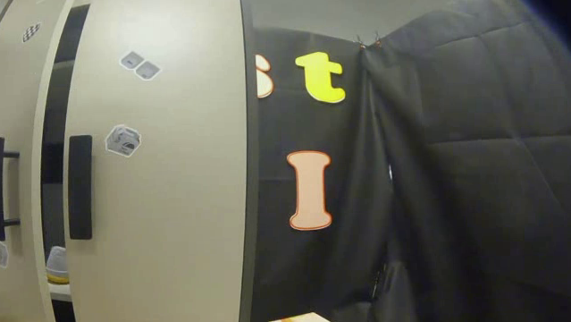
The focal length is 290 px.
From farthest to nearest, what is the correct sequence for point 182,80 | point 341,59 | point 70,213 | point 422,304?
point 341,59, point 422,304, point 182,80, point 70,213

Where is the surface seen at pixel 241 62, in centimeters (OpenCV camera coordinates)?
(-5.2, -16.4, 39.0)

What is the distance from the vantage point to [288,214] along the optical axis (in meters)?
0.939

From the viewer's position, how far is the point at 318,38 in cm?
121.0

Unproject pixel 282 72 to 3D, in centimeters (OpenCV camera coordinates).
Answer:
(1.1, -38.9, 107.1)

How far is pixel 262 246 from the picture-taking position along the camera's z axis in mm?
871

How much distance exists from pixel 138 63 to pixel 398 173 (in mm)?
931

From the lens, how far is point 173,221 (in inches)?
12.73

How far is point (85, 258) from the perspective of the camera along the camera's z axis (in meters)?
0.262

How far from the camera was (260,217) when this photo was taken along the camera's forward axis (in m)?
0.885

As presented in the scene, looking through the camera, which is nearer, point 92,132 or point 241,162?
point 92,132

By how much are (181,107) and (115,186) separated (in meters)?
0.141

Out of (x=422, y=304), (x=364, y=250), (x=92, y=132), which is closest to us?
(x=92, y=132)

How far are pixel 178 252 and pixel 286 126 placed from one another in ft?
2.459

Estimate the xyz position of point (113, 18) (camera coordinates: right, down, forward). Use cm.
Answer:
(-21.5, -25.7, 31.4)

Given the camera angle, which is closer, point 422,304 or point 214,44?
point 214,44

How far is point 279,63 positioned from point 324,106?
0.254m

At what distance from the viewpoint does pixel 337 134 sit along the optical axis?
43.54 inches

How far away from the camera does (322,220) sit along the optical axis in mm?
1004

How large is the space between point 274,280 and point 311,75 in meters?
0.890

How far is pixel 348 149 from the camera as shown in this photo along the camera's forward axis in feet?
3.671

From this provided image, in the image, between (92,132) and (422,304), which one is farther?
(422,304)

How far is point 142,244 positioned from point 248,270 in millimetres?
153
